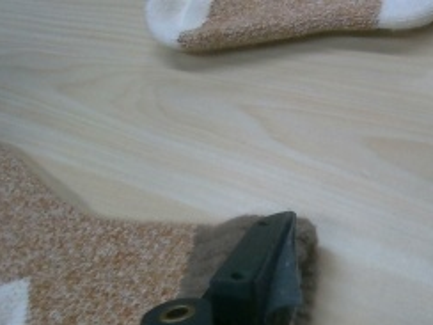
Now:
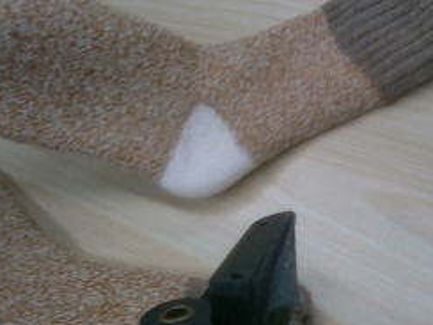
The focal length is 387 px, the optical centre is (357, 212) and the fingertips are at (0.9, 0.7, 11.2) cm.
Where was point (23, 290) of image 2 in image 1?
[41, 246]
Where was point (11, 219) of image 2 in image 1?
[27, 185]
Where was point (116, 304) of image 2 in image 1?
[129, 253]
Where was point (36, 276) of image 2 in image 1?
[52, 233]
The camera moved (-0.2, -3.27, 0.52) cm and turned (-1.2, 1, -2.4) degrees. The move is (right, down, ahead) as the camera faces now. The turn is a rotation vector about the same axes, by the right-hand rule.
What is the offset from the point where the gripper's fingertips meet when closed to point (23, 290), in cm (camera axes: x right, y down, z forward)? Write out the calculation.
In image 1: (41, 246)
Lens distortion: small
With the camera's turn undone = (41, 246) rotated by (1.2, -1, 2.4) degrees = (29, 225)
Disparity in y = 225 - 290 = -65 px
Pixels from centre = 225 - 212 = 13 px
Depth = (focal length * move down - pixels from centre * move ahead) / disparity = (387 * (-3.27) - 13 * 0.52) / (-65) = (-1265.49 - 6.76) / (-65) = -1272.25 / (-65) = 19.6 cm
Right of the camera ≈ -17.1 cm
Down from the camera ≈ 4.0 cm
Offset = (right, down, depth) - fingertips = (-17.1, 4.0, 19.6) - (0.9, 0.7, 11.2) = (-18.0, 3.3, 8.4) cm
Between the fingers? no
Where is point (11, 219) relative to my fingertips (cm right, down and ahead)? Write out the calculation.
In image 1: (27, 185)
Lens distortion: small
With the camera's turn undone = (27, 185) rotated by (1.2, -1, 2.4) degrees = (16, 162)
Disparity in y = 162 - 219 = -57 px
Pixels from centre = 162 - 212 = -50 px
Depth = (focal length * move down - pixels from centre * move ahead) / disparity = (387 * (-3.27) - (-50) * 0.52) / (-57) = (-1265.49 - (-26)) / (-57) = -1239.49 / (-57) = 21.7 cm
Right of the camera ≈ -19.6 cm
Down from the camera ≈ 0.4 cm
Offset = (right, down, depth) - fingertips = (-19.6, 0.4, 21.7) - (0.9, 0.7, 11.2) = (-20.5, -0.3, 10.5) cm
Between the fingers? no
